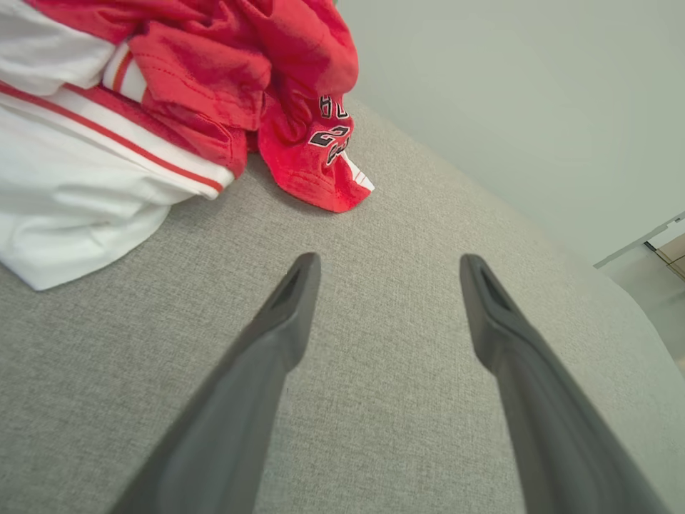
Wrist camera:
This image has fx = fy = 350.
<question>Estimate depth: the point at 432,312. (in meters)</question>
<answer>0.243 m.</answer>
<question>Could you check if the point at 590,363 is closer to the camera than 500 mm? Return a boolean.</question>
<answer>True</answer>
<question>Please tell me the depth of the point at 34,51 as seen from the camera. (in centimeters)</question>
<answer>13.6 cm.</answer>
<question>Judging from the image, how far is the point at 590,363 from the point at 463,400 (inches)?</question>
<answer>9.4 in.</answer>
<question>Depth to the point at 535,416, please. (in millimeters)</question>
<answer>63 mm.</answer>
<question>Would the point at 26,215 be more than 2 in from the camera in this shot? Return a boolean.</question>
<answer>True</answer>
